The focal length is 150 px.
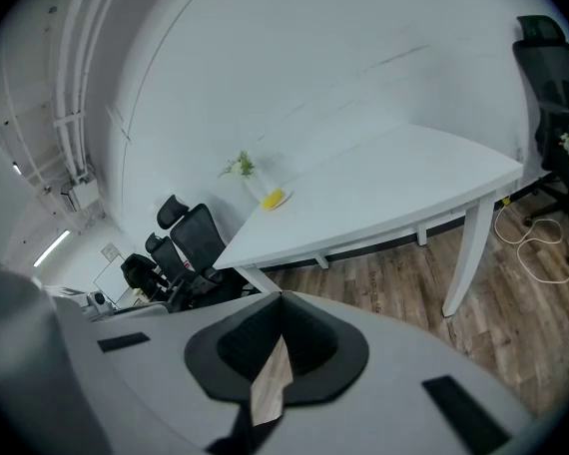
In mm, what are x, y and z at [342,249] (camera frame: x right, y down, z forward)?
(463, 181, 1157)

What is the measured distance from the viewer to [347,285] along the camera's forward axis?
1028 millimetres

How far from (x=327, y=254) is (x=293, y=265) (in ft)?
1.368

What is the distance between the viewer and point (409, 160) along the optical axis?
32.2 centimetres

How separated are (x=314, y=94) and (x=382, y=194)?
65.2cm

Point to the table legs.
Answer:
[464,254]

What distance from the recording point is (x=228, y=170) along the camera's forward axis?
827 millimetres

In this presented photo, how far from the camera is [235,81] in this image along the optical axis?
0.622 metres

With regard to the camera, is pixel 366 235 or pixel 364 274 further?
pixel 364 274

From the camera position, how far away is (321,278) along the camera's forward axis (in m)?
1.211

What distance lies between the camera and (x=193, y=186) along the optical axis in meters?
1.225

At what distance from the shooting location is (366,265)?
3.397 feet

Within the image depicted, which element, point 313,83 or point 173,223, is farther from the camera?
point 173,223

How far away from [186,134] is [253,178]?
0.716 meters

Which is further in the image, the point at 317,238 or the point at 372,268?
the point at 372,268

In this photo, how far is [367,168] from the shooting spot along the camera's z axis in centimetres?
43.9

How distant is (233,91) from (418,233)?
1.446m

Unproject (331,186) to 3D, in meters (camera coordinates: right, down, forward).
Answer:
(0.167, -0.144, 0.505)
